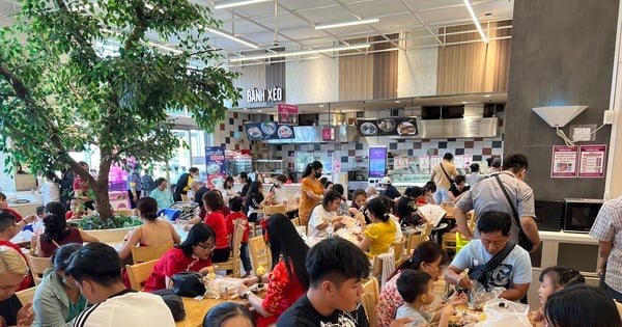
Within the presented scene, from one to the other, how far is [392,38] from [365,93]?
1.49 m

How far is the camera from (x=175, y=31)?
3.67m

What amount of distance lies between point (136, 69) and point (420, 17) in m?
6.54

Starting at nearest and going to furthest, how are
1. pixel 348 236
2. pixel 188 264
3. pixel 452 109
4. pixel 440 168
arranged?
pixel 188 264 < pixel 348 236 < pixel 440 168 < pixel 452 109

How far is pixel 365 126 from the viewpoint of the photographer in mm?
9547

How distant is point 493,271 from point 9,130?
4097mm

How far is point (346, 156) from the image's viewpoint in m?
11.3

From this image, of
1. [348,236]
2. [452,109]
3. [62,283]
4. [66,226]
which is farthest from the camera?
[452,109]

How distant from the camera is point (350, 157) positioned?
11.2 meters

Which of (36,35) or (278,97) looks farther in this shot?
(278,97)

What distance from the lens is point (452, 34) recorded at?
793 centimetres

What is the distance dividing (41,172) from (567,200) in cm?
526

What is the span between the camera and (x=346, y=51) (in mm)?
9242

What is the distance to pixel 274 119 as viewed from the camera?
41.5 ft

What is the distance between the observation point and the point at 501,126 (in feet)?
29.3

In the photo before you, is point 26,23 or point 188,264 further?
point 26,23

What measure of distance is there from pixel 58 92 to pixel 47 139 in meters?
0.72

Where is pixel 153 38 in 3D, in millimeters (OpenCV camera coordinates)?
(-3956, -3133, 8664)

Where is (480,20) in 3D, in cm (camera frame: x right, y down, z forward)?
(382, -322, 775)

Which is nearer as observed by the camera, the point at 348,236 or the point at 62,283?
the point at 62,283

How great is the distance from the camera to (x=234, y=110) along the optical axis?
38.5ft

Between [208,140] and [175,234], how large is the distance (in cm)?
811

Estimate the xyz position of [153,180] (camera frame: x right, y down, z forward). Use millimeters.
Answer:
(-3753, 396, 8219)
